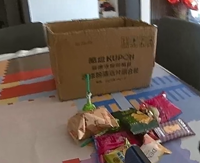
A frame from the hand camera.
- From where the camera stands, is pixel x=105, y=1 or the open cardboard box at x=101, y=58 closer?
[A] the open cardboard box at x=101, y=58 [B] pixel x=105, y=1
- A
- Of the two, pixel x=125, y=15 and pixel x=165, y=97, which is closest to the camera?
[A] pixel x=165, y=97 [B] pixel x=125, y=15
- A
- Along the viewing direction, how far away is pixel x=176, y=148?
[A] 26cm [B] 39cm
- A
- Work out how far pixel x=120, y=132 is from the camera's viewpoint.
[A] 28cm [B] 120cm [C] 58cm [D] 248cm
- A
